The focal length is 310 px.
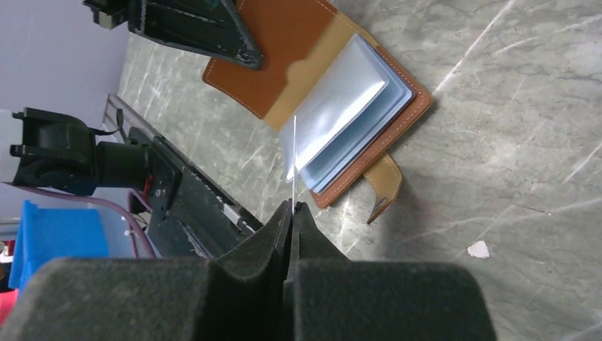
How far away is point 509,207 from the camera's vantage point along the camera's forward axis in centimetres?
14.9

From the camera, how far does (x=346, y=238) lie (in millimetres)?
213

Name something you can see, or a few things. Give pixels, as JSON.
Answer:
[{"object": "thin pale credit card", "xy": [294, 153]}]

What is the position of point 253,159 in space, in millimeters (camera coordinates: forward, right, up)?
(293, -51, 9)

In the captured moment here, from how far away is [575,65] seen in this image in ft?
0.45

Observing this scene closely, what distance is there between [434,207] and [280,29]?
0.509 feet

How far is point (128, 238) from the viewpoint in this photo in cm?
48.7

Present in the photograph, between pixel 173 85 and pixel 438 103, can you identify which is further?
pixel 173 85

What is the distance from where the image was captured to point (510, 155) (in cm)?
15.1

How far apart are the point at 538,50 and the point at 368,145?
97mm

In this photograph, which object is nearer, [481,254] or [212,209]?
[481,254]

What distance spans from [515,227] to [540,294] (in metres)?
0.03

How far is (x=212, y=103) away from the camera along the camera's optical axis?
35.3cm

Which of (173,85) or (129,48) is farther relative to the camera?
(129,48)

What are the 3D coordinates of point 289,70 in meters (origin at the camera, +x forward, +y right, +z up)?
(0.233, -0.013, 0.074)

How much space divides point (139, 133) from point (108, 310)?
52.1 centimetres

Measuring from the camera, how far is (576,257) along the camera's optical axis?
0.13 metres

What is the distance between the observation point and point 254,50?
8.65 inches
